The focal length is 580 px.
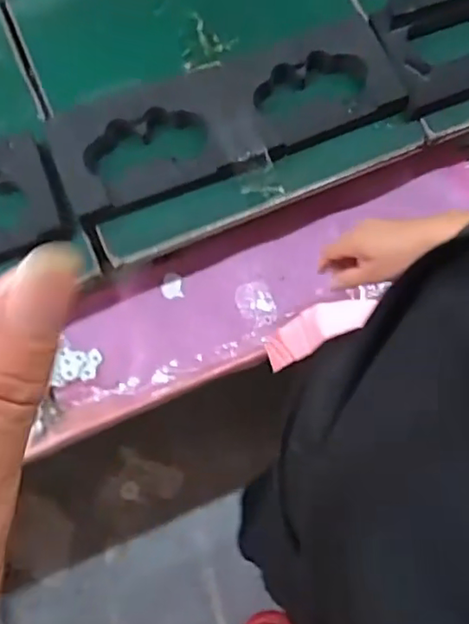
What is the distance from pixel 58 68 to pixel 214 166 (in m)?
0.270

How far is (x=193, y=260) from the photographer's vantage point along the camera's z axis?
29.59 inches

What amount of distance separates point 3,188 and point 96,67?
0.222 m

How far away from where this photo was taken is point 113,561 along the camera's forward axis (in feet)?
4.103

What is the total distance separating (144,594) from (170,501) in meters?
0.193

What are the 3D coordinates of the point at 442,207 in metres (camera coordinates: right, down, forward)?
(0.273, -0.136, 0.743)

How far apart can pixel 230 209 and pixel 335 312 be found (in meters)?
0.280

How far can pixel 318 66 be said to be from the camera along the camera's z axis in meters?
0.676

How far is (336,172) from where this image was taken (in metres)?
0.670

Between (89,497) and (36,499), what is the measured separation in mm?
104

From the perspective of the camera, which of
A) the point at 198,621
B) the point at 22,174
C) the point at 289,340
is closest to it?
the point at 289,340

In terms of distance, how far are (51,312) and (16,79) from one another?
71.6cm

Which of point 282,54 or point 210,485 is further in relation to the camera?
point 210,485

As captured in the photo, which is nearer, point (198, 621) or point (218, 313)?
point (218, 313)

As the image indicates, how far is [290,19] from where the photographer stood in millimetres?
788

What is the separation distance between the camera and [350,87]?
68.1 cm

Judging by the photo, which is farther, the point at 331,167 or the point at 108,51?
the point at 108,51

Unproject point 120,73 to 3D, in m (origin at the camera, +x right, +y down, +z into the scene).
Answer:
(-0.145, -0.310, 0.780)

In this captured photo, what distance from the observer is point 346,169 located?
2.199ft

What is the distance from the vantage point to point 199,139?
0.670 meters

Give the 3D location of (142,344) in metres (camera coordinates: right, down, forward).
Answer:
(-0.110, 0.040, 0.724)

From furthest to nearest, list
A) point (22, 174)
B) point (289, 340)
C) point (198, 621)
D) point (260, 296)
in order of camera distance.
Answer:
point (198, 621), point (260, 296), point (22, 174), point (289, 340)

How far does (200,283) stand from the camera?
74.2cm
